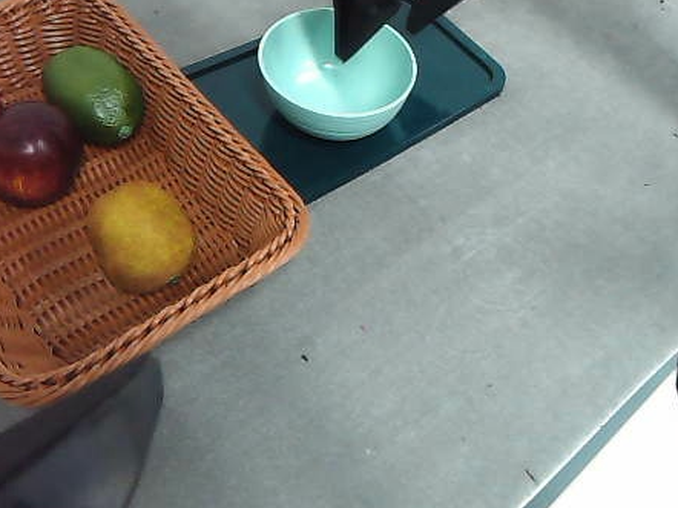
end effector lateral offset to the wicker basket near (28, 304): left: 24cm
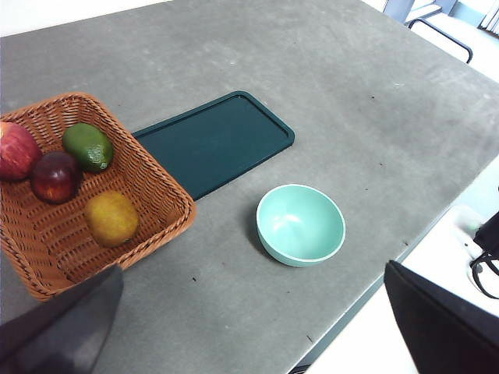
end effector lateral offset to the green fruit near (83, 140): left: 23cm
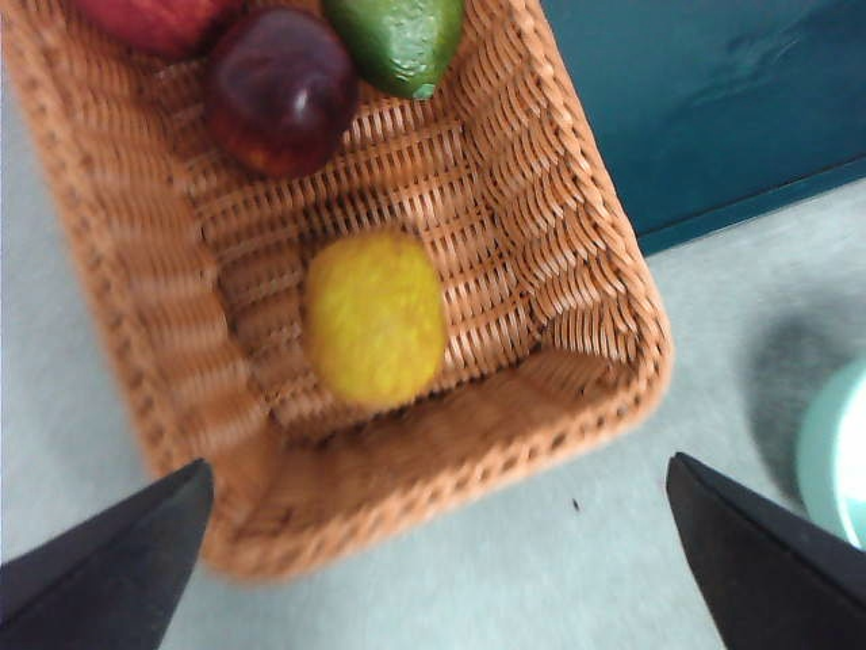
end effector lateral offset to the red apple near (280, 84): left: 6cm
